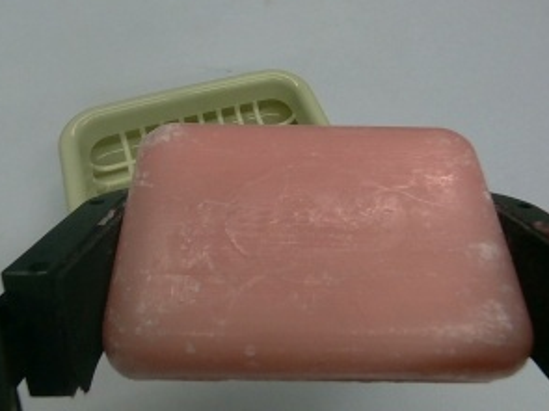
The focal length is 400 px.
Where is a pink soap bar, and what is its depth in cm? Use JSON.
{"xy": [313, 265], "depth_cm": 6.7}
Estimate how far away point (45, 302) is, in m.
0.060
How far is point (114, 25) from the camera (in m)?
0.263
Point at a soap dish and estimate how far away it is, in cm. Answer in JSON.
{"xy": [261, 97], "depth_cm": 21.1}
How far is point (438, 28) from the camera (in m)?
0.286
